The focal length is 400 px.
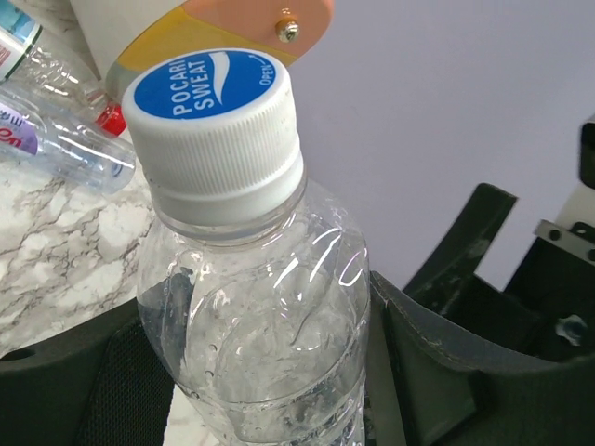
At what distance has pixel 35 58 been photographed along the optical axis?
0.324 meters

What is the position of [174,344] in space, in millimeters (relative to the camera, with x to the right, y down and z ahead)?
(-30, 29, 96)

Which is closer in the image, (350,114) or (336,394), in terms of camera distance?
(336,394)

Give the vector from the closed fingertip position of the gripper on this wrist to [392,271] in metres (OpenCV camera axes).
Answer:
(0.191, 0.073, 0.626)

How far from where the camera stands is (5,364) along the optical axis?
66 millimetres

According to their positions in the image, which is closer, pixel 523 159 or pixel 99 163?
pixel 99 163

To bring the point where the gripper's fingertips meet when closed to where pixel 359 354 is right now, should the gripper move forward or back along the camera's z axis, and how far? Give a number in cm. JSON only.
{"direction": "back", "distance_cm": 3.1}

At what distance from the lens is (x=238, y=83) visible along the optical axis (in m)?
0.079

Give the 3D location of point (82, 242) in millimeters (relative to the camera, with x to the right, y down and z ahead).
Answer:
(-199, 18, 367)

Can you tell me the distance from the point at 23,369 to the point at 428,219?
28.21 inches

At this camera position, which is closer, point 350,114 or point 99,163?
point 99,163

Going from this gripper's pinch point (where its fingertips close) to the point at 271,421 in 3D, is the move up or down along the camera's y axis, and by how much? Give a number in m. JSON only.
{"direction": "down", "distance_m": 0.034}

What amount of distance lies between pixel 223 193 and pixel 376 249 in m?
0.716

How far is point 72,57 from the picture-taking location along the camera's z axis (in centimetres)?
35.5

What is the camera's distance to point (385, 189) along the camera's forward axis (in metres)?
0.734

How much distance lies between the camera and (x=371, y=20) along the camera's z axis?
0.666m

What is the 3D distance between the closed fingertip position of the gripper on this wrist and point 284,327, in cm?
5.3

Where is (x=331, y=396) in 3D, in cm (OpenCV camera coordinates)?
(1.0, 5.0, 11.5)

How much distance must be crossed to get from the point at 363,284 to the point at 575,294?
0.149 m

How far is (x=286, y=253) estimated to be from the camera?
9.4 cm

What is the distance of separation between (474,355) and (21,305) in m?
0.343

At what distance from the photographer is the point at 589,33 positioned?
1.851 feet

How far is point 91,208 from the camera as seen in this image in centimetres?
38.7

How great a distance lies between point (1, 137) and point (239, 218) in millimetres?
305

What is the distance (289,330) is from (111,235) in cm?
35.1

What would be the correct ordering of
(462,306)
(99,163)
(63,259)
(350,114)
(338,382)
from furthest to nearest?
(350,114) > (99,163) > (63,259) > (462,306) > (338,382)

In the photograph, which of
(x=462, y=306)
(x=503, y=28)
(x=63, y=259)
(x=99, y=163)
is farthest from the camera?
(x=503, y=28)
